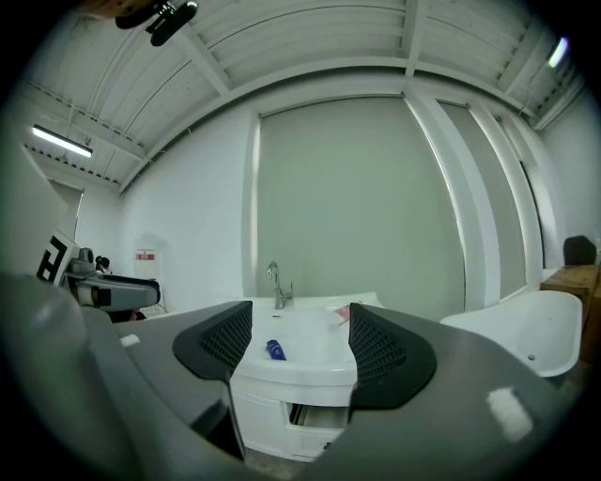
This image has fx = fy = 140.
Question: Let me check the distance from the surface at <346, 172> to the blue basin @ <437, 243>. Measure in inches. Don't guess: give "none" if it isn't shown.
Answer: none

Question: Find the vanity. Give the pixel, then the depth in inches. Don't guess: give "none" if it isn't shown.
Answer: <290, 338>, 22.8 in

Question: distance camera the surface at <200, 197>
Measure in inches.
Answer: 40.6 in

Question: Locate a basin with one point. Don't guess: give "none" if it isn't shown.
Answer: <273, 349>

